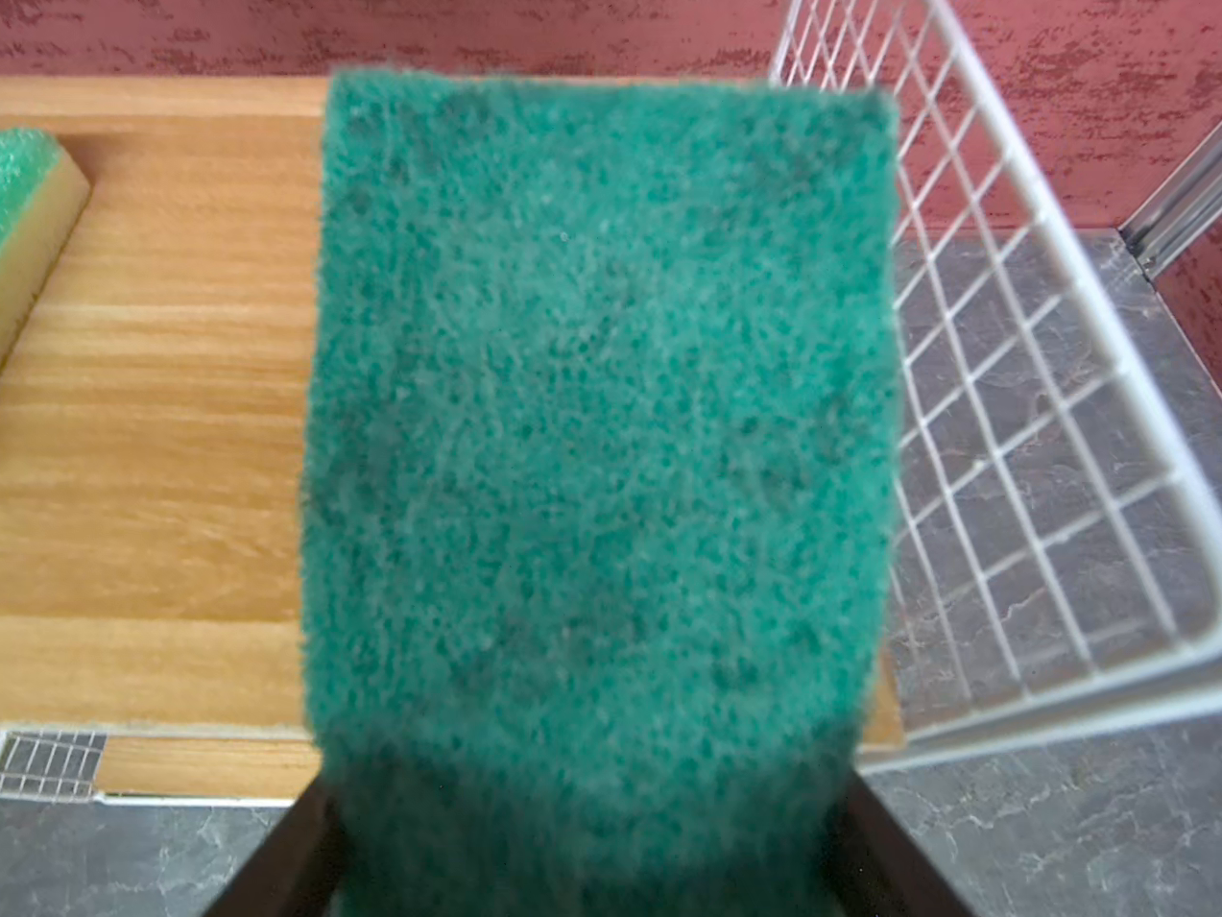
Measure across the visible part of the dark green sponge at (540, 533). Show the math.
True size ≈ 6.4 cm
Edge pixels: (302, 525), (891, 546)
Apparent size = √((891 − 302)² + (546 − 525)²) = 589 px
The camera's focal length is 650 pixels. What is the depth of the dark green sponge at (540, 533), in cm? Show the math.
Distance = focal length × true size ÷ apparent size = 650 × 6.4 ÷ 589 = 7.1 cm
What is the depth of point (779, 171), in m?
0.073
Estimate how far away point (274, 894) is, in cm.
6.4
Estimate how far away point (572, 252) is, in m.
0.073
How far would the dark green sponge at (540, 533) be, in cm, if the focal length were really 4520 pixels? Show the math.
Distance = focal length × true size ÷ apparent size = 4520 × 6.4 ÷ 589 = 49.1 cm
